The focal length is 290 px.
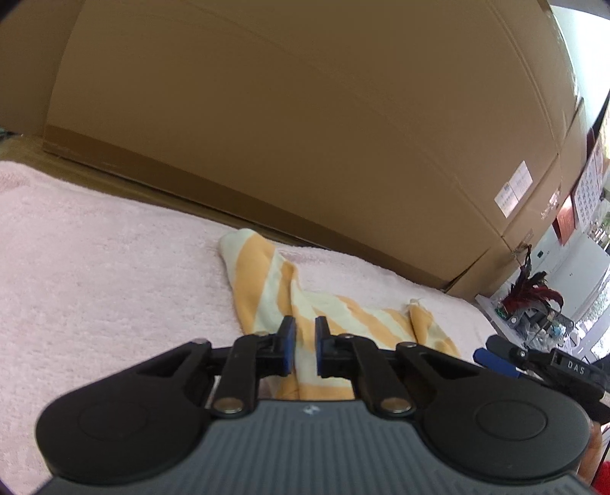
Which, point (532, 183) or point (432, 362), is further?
point (532, 183)

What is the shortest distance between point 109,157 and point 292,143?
17.7cm

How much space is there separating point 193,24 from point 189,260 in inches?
7.32

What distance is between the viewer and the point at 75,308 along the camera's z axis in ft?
0.341

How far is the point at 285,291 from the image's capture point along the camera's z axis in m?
0.185

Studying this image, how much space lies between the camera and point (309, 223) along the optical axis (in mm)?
325

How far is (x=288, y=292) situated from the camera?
7.29 inches

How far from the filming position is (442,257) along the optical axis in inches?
17.40

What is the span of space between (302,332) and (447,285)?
455 millimetres

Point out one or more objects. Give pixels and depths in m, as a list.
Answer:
- striped garment [259,275]: 0.181 m
- pink towel [95,266]: 0.130 m

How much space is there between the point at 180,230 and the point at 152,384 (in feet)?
0.530

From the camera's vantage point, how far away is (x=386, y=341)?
23.1 centimetres

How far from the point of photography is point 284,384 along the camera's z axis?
0.128m

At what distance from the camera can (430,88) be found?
242 mm

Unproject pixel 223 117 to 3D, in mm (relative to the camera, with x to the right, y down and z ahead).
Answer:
(-78, -117, 217)

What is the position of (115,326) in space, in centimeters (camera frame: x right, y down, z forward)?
(-9.9, 3.6, 11.4)

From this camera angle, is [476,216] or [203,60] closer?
[203,60]

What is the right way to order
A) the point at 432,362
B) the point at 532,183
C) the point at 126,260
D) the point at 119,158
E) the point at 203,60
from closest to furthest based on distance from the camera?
1. the point at 432,362
2. the point at 126,260
3. the point at 203,60
4. the point at 119,158
5. the point at 532,183
